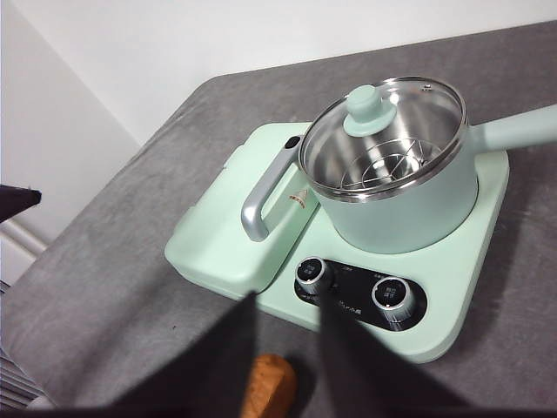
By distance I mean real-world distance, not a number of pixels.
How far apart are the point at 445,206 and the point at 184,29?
883mm

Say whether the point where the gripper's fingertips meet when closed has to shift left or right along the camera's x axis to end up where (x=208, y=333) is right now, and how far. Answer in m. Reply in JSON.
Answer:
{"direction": "left", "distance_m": 0.019}

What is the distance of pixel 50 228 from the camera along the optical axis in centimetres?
142.7

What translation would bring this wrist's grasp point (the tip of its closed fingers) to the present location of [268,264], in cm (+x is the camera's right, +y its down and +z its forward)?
(-1.9, 3.0, 29.2)

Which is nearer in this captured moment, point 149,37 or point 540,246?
point 540,246

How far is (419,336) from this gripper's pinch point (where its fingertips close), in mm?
234

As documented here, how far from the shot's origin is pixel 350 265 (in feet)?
1.29

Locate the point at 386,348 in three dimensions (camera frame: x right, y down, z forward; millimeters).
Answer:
(22, 30, 84)

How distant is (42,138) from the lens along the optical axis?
4.447ft

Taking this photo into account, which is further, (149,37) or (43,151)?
(43,151)

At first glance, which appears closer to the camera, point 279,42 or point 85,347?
point 85,347

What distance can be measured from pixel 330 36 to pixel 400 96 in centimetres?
49.3

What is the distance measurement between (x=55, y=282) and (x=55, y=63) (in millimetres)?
950

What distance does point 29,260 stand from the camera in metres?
1.39

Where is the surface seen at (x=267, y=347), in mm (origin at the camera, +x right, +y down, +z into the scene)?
(-20, 156, 438)

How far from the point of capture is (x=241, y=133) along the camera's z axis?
0.80 m

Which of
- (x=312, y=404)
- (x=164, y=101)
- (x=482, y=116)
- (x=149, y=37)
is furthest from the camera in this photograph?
(x=164, y=101)

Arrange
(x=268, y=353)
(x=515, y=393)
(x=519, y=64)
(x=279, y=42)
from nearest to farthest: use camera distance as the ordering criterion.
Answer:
1. (x=515, y=393)
2. (x=268, y=353)
3. (x=519, y=64)
4. (x=279, y=42)

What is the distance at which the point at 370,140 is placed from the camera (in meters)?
0.38

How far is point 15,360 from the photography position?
2.049 feet

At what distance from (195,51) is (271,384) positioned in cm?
91.9

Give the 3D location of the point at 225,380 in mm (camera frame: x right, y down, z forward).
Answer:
(-13, 36, 83)

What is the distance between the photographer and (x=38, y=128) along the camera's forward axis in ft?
4.41

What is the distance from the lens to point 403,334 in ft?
1.06

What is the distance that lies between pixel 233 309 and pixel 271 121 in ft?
2.29

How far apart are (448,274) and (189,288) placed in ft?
1.17

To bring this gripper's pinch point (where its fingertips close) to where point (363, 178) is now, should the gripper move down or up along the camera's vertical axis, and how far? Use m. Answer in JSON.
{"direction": "up", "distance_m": 0.059}
